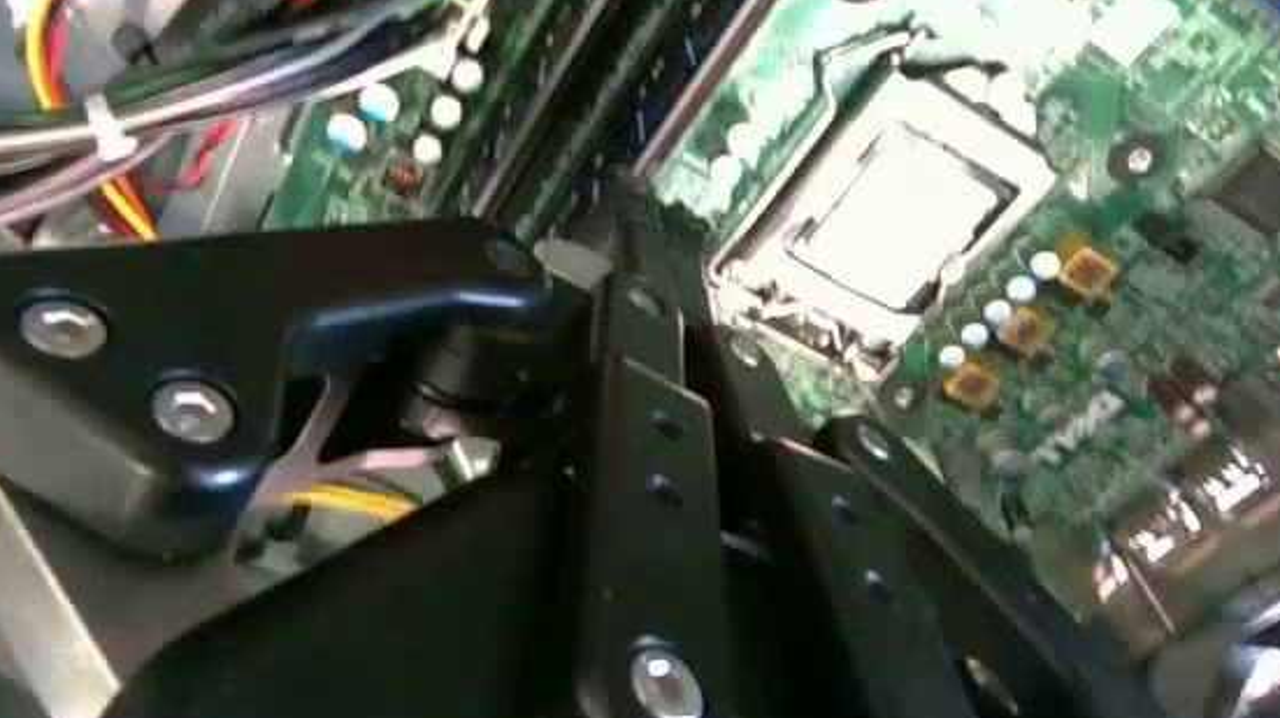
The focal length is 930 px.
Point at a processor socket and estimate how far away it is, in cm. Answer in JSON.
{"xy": [914, 184], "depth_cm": 19.1}
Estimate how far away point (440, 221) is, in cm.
11.4
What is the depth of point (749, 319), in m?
0.214
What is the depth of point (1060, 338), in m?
0.218
